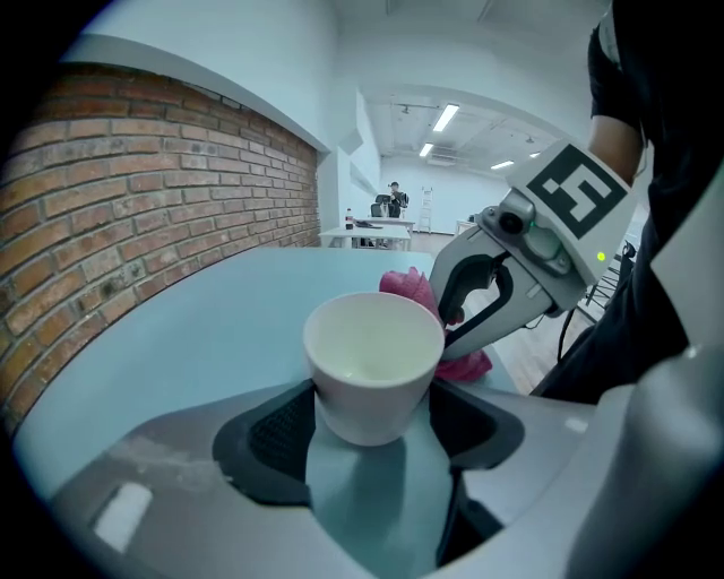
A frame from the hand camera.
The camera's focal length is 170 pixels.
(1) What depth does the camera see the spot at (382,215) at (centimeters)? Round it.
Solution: 311 centimeters.
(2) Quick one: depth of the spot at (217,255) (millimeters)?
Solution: 529 millimeters.
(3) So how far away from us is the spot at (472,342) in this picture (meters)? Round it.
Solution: 0.11 meters.
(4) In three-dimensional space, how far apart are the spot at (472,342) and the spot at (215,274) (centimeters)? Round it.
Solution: 63 centimeters.
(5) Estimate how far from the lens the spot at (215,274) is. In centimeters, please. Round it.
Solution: 42 centimeters.
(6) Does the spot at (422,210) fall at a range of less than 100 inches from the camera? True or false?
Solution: False.
